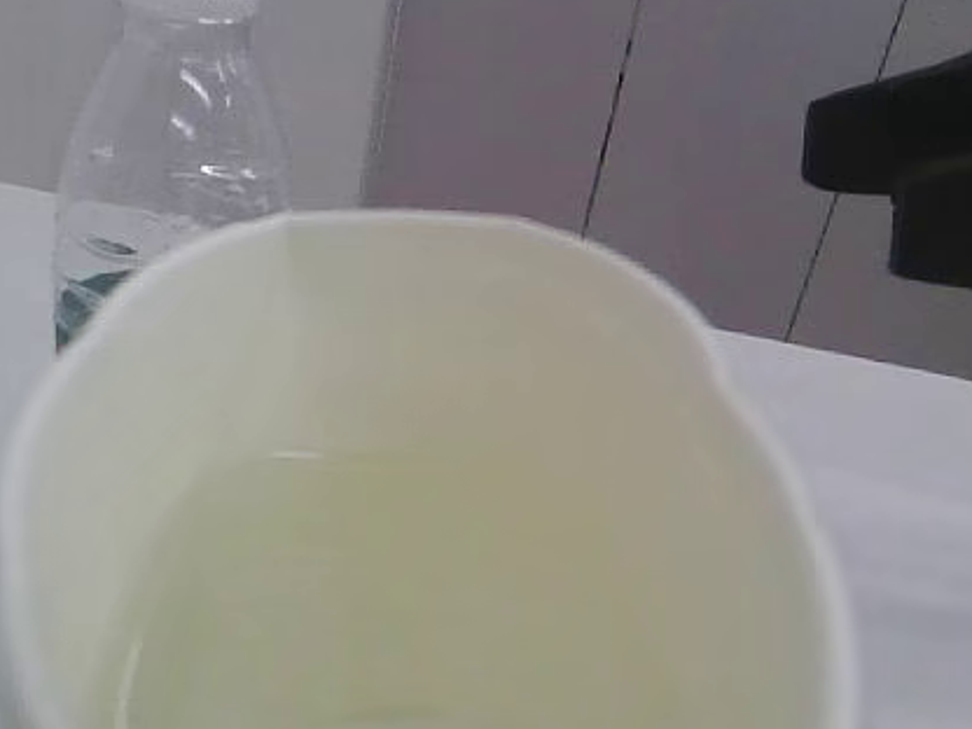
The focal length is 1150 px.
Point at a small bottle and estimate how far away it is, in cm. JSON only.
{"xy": [176, 148], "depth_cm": 26.3}
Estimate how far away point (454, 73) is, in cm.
190.2
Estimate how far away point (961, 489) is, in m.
0.444
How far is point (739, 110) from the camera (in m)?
1.828
